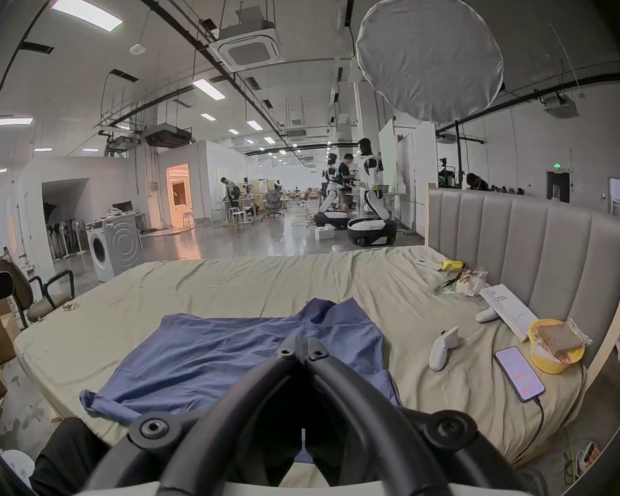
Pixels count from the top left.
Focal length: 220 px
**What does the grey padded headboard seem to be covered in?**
It seems to be covered in leather or imitation leather.

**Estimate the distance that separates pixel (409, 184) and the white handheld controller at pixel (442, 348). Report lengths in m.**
3.74

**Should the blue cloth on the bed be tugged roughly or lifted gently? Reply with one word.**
Gently

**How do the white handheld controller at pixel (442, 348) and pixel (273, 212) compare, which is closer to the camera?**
white handheld controller at pixel (442, 348)

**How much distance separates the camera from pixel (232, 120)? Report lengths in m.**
6.69

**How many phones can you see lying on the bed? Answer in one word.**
One

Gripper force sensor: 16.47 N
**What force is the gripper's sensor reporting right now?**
The gripper's force sensor reads 16.47 N.

